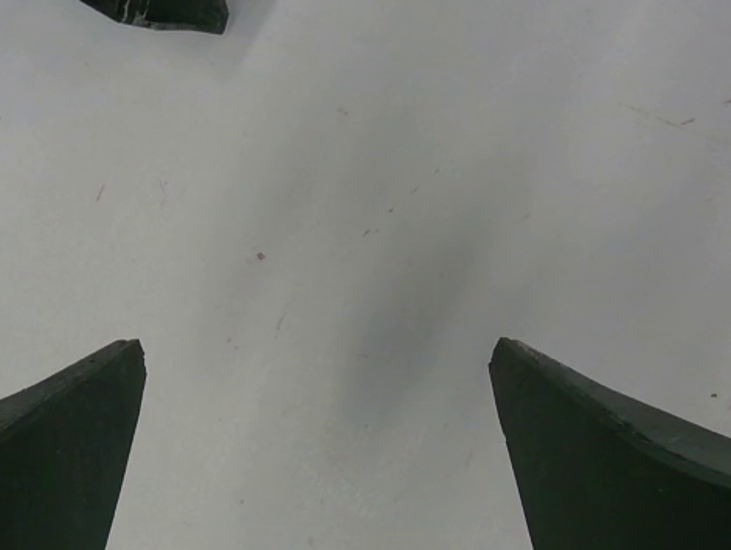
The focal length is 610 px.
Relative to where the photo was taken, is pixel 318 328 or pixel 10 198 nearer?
pixel 318 328

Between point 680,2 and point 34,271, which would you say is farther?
point 34,271

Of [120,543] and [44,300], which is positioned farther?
[44,300]

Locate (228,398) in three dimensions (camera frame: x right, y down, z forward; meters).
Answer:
(-0.072, 0.065, 0.314)

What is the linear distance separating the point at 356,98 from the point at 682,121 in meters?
0.16

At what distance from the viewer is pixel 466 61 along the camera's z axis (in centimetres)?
31.6

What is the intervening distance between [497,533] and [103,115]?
31.0 centimetres

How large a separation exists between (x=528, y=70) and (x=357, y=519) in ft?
0.78

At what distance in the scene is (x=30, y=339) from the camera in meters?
0.34

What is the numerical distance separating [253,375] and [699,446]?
0.25 m

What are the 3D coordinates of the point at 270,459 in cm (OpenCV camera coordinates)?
(-4.9, 9.4, 30.6)

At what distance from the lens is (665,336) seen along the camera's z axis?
28.5 cm

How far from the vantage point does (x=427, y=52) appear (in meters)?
0.32

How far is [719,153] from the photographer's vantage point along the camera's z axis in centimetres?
29.1

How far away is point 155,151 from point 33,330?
0.13m

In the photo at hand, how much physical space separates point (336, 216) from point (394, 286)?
48 millimetres

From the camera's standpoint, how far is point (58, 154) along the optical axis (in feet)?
1.15

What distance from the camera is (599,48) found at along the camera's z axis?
30.6cm

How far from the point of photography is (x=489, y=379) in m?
0.29

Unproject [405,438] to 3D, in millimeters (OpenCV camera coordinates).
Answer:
(19, 80, 297)

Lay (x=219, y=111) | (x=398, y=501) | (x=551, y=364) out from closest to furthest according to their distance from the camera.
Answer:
(x=551, y=364), (x=398, y=501), (x=219, y=111)

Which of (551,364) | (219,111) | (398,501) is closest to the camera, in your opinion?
(551,364)

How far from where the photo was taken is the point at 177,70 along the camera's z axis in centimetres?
34.2
